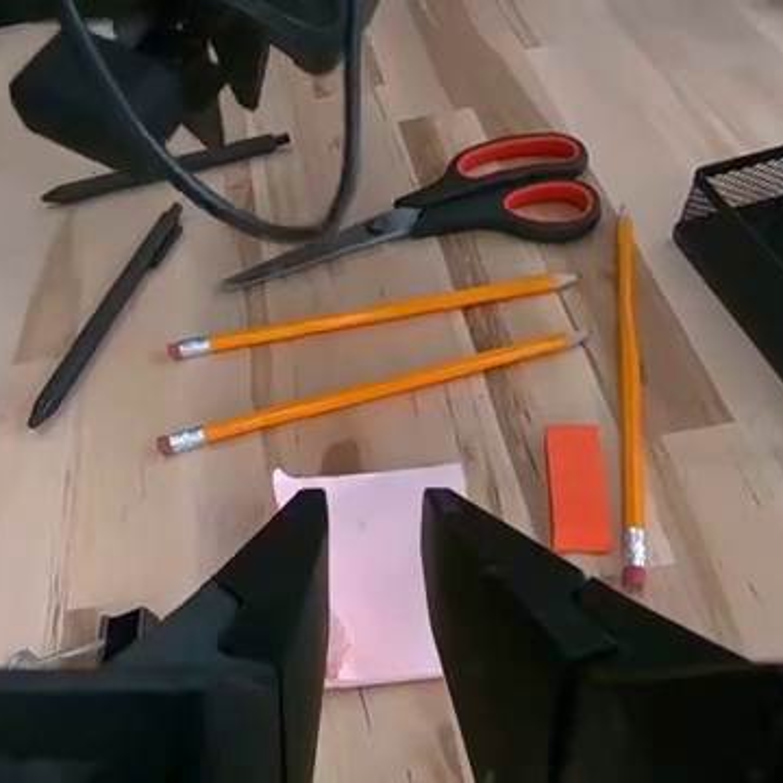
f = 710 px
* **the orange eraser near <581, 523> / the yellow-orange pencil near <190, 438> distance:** 0.156 m
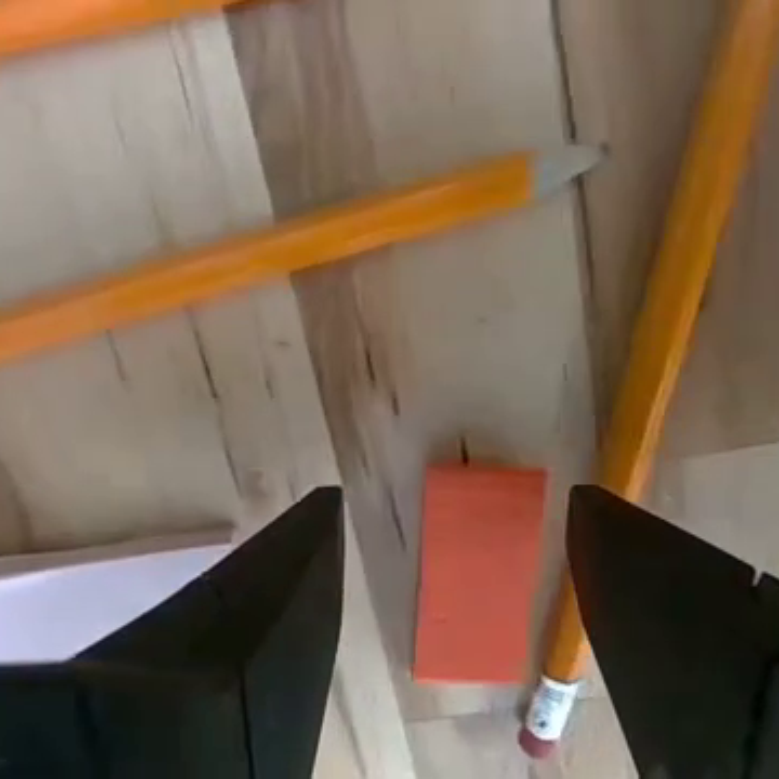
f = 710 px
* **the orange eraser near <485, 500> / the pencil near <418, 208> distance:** 0.050 m
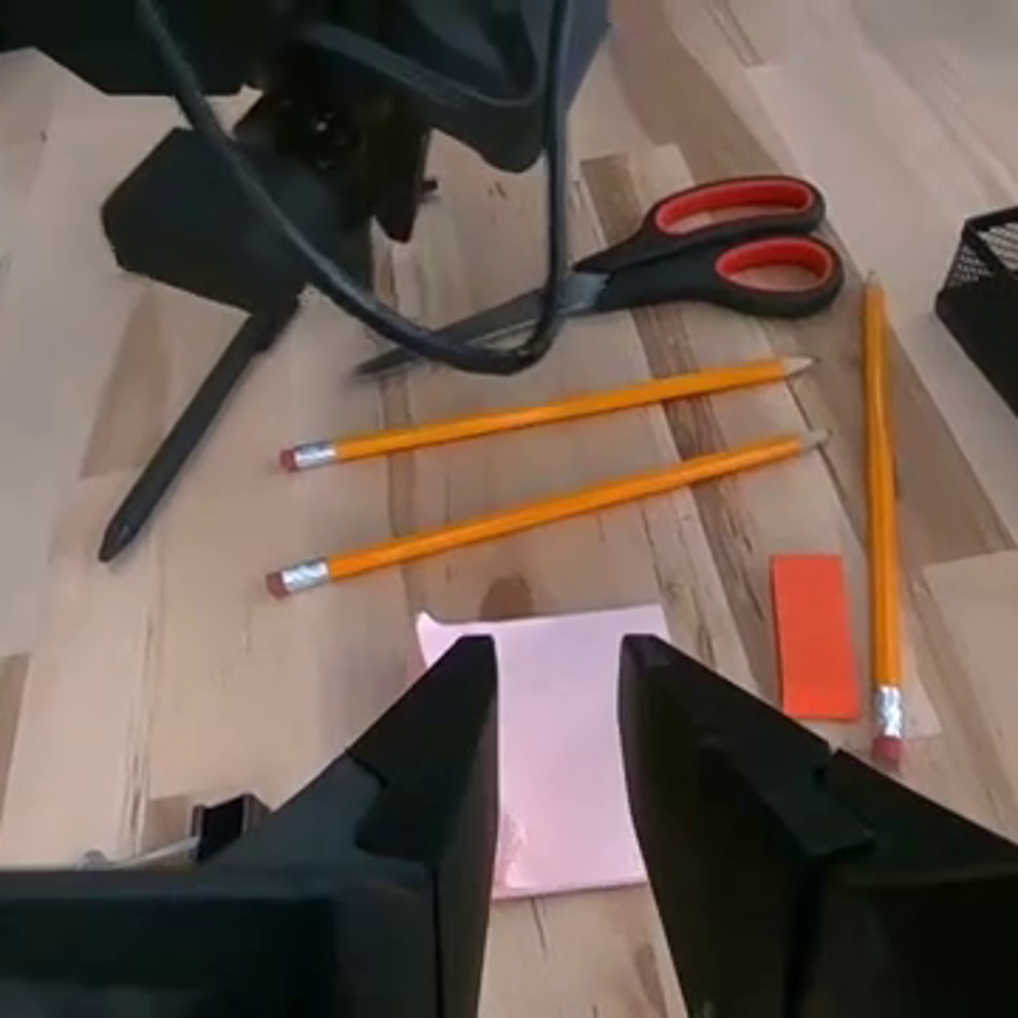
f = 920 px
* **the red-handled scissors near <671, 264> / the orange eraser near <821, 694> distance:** 0.176 m
